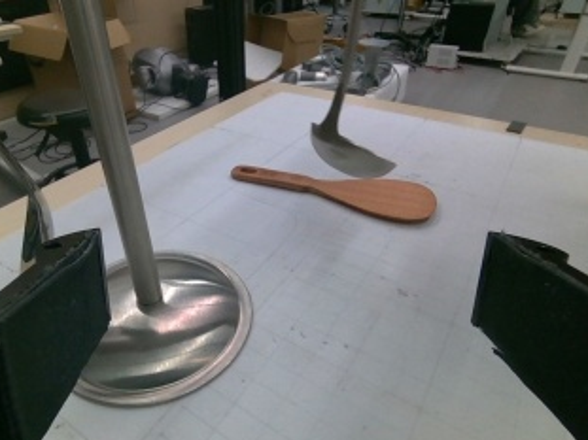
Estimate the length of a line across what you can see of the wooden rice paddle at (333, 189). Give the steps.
Real size ≈ 22.0 cm
Edge pixels: (231, 173), (436, 207)
Apparent size = √((436 - 231)² + (207 - 173)²) = 208 px
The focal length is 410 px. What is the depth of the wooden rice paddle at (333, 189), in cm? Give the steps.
Distance = focal length · real size / apparent size = 410 · 22.0 / 208 = 43.4 cm
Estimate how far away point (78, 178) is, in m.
0.503
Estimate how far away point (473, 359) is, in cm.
27.1
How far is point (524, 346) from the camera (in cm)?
7.4
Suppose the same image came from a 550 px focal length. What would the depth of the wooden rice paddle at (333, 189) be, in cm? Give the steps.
Distance = focal length · real size / apparent size = 550 · 22.0 / 208 = 58.2 cm
